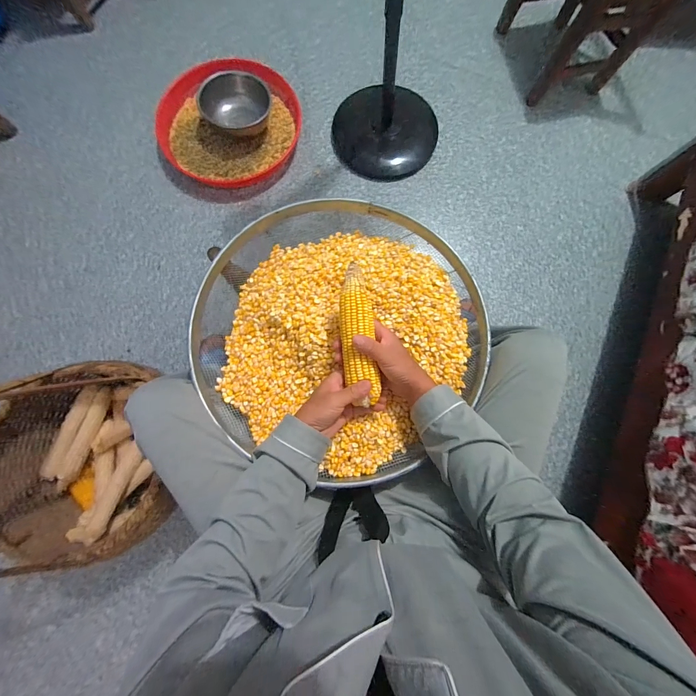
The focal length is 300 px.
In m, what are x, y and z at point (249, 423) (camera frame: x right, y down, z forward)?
(-0.167, 0.129, 0.512)

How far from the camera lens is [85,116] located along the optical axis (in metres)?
1.065

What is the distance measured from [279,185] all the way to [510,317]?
876mm

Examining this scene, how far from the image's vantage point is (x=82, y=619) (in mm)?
755

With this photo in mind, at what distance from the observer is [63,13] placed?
108.4 centimetres

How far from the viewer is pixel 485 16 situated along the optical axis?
1.142 m

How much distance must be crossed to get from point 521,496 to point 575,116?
136.4 centimetres

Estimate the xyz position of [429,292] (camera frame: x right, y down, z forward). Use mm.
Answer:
(148, -102, 549)

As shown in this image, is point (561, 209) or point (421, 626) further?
point (561, 209)

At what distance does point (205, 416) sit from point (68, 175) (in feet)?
3.802

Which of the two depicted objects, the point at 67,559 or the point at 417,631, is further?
the point at 67,559

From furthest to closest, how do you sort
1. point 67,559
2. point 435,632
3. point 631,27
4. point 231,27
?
point 231,27 > point 631,27 > point 67,559 > point 435,632

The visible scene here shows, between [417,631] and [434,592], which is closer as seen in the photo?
[417,631]

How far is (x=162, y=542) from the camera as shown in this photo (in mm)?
822

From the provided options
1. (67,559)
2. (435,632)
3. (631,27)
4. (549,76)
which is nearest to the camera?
(435,632)

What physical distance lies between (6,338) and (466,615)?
4.349 feet

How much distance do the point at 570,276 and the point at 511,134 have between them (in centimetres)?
54.5

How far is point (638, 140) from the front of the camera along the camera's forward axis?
1057 mm

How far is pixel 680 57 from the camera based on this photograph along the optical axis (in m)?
1.147

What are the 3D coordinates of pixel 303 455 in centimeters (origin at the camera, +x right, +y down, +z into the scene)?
(-6.0, 14.7, 41.2)

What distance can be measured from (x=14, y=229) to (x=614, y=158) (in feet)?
6.600

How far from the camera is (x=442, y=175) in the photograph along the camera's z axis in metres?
1.026

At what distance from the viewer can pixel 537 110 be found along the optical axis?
1079mm
